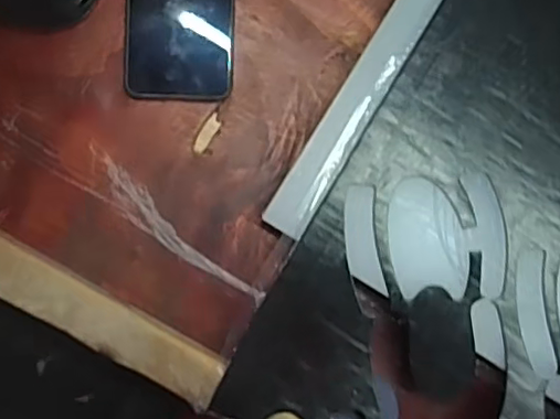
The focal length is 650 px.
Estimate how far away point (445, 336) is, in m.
0.440
